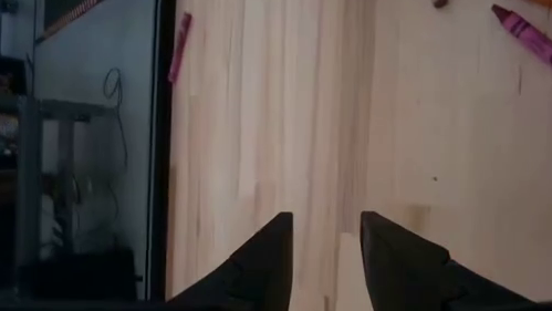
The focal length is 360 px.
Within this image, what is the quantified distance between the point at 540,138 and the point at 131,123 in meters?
2.533

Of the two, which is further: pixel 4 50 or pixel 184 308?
pixel 4 50

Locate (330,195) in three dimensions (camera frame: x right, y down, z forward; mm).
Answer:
(42, 30, 270)

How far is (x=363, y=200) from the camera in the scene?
0.249 meters

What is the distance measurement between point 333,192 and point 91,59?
3.262 meters

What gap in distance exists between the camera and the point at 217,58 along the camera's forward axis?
38.3 cm

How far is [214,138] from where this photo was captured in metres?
0.378

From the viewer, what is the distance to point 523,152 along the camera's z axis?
182 millimetres

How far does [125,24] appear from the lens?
2.587 meters

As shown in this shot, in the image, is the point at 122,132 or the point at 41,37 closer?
the point at 122,132

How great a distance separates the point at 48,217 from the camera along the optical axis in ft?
8.474

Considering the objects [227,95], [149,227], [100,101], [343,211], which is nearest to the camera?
[343,211]

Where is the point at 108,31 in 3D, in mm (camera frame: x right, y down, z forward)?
(-1243, -924, 2796)

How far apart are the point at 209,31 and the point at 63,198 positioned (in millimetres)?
2855

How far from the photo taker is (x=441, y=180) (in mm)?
211

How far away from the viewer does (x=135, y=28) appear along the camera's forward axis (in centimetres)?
246.9

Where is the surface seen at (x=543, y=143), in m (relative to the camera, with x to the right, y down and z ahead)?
(0.139, -0.006, 0.176)

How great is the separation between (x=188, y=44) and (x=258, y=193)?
0.675 feet

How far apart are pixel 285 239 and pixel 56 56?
13.960 feet

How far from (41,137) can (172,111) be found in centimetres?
263.8

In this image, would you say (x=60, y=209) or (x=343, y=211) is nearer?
(x=343, y=211)

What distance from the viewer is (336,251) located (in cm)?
26.2

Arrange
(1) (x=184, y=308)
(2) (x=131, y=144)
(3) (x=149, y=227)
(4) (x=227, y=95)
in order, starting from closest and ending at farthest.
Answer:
1. (1) (x=184, y=308)
2. (4) (x=227, y=95)
3. (3) (x=149, y=227)
4. (2) (x=131, y=144)
